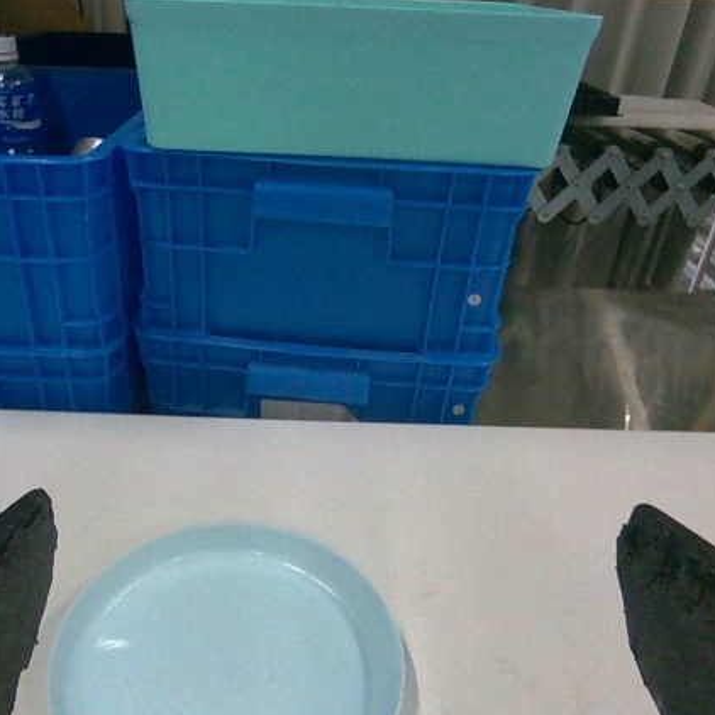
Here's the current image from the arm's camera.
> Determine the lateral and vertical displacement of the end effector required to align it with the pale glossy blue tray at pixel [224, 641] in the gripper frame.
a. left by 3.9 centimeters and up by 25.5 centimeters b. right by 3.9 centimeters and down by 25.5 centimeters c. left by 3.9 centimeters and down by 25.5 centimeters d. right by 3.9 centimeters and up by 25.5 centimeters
c
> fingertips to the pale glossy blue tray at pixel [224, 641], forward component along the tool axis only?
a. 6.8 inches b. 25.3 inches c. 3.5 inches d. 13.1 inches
a
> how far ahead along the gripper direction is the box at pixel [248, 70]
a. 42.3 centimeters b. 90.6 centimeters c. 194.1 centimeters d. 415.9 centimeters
a
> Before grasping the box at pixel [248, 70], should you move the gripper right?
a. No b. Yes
a
